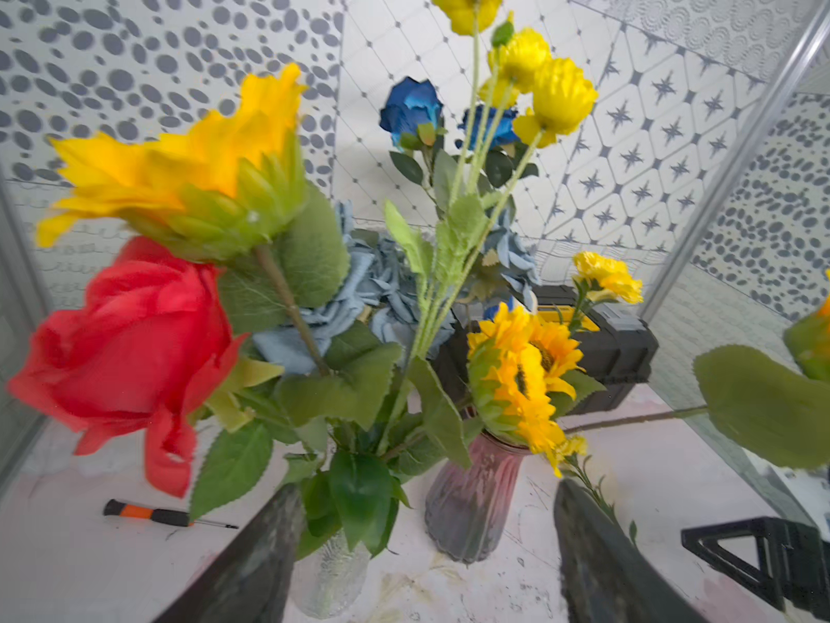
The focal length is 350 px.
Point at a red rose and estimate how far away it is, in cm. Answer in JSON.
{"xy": [128, 362], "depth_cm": 11.0}
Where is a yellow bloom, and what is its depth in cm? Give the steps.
Pixel: (564, 96)
Opposite edges: (532, 94), (584, 118)
Span in pixels = √((584 − 532)² + (118 − 94)²) = 57 px
Physical span ≈ 3.9 cm
Distance from the camera = focal length × physical span ÷ span in pixels = 350 × 3.9 ÷ 57 = 23.9 cm
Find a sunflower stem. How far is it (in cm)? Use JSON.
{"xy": [287, 301], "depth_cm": 16.5}
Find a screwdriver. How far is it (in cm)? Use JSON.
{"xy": [163, 515], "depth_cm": 39.8}
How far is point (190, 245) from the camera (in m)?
0.106
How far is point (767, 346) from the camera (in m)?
0.684
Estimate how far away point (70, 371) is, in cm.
11.3
